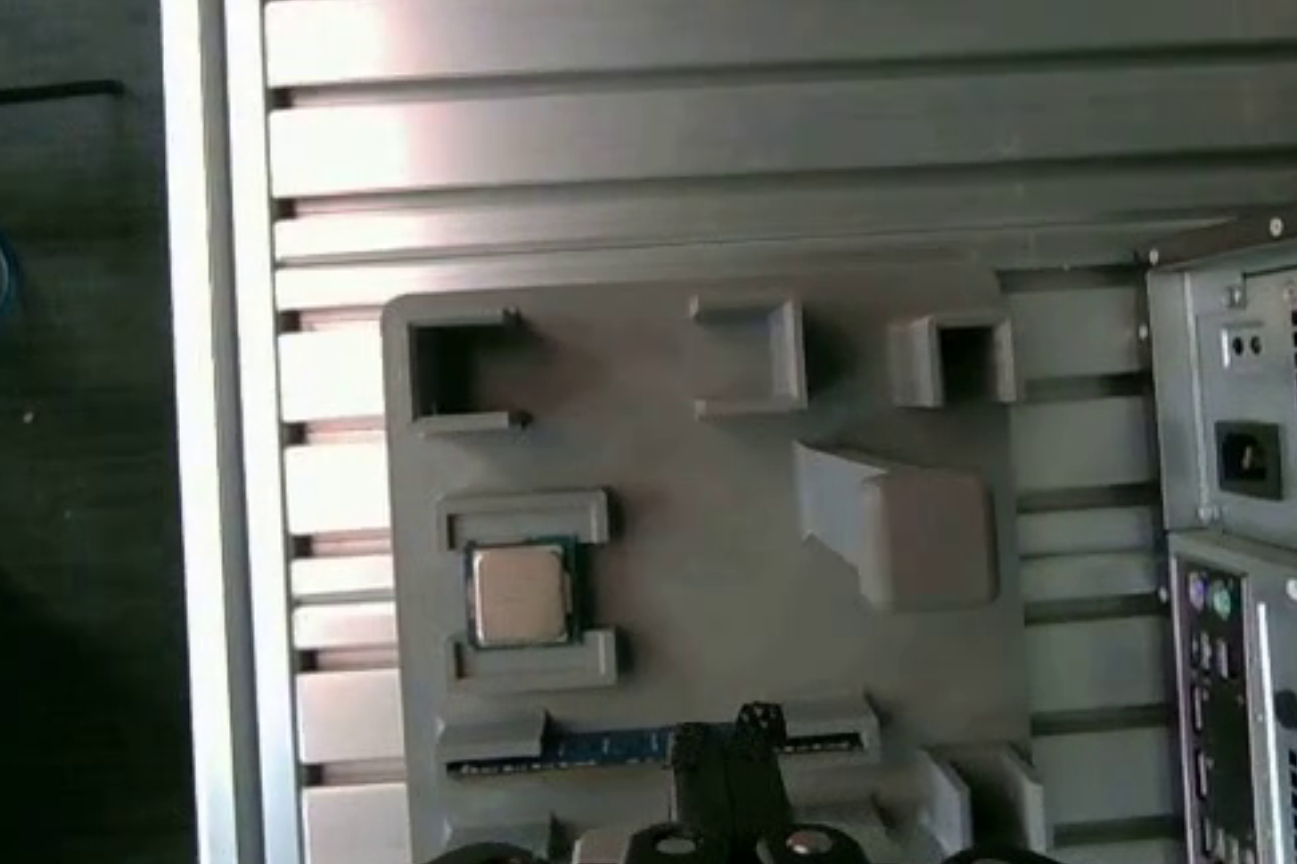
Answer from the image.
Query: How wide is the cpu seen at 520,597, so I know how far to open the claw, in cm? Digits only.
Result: 3.4
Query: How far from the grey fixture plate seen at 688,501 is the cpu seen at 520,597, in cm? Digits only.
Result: 6.6
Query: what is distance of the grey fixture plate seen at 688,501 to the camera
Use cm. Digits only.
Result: 37.0
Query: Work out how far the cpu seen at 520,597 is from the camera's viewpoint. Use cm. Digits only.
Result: 35.4
